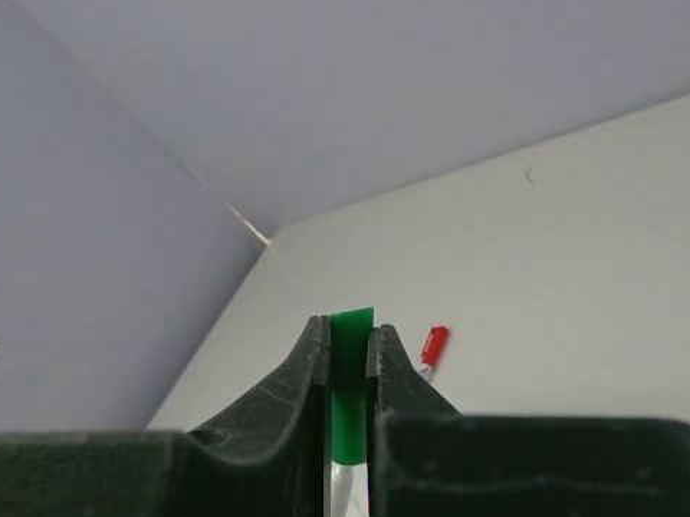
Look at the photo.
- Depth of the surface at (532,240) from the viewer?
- 511 mm
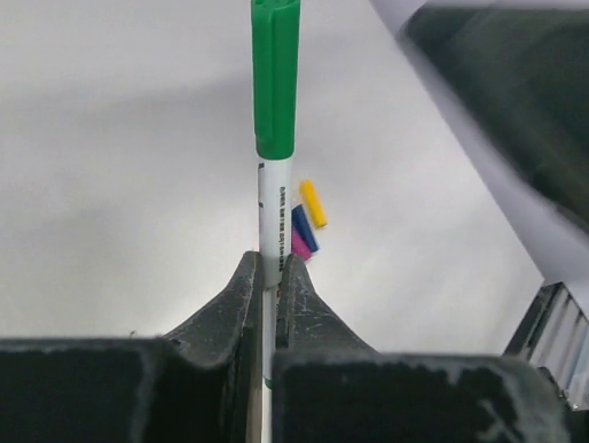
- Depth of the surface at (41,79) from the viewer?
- 292 mm
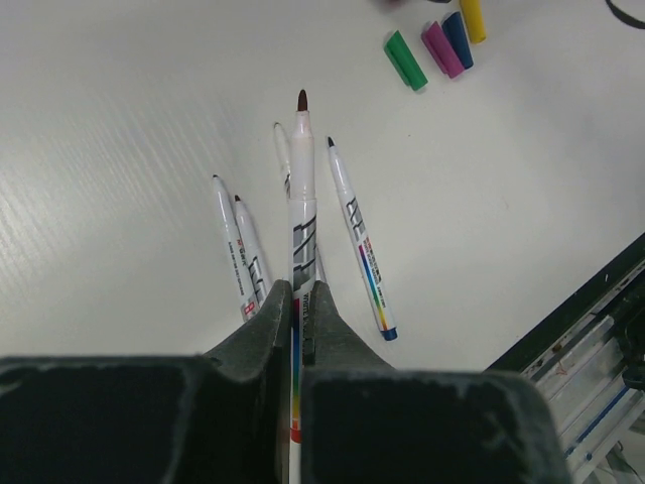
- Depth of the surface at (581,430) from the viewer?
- 314 mm
